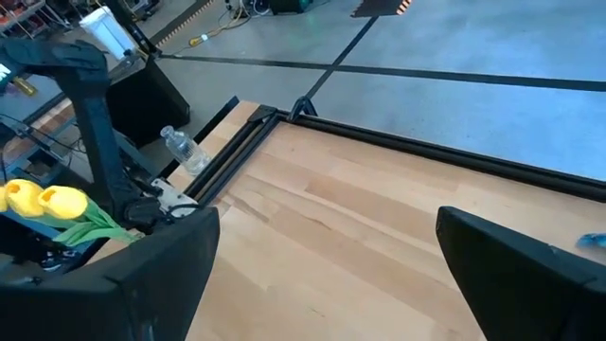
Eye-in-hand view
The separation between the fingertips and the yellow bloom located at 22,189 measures 369 millimetres.
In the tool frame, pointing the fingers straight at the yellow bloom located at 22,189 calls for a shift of 304 millimetres to the left and 78 millimetres down.
